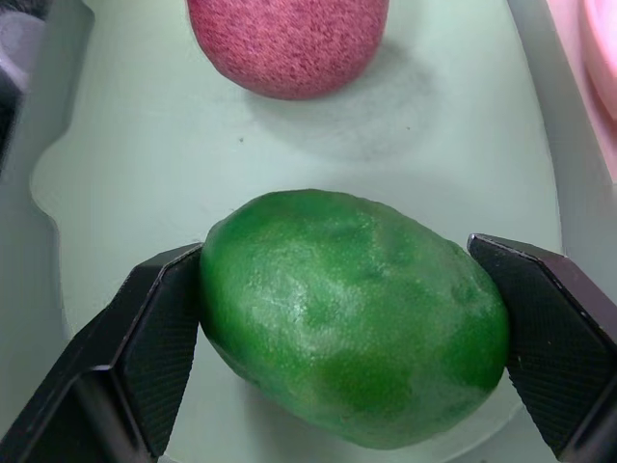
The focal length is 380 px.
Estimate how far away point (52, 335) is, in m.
0.12
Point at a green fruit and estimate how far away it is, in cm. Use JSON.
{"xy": [357, 315], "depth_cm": 6.4}
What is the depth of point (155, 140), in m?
0.15
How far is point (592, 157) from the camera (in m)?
0.13
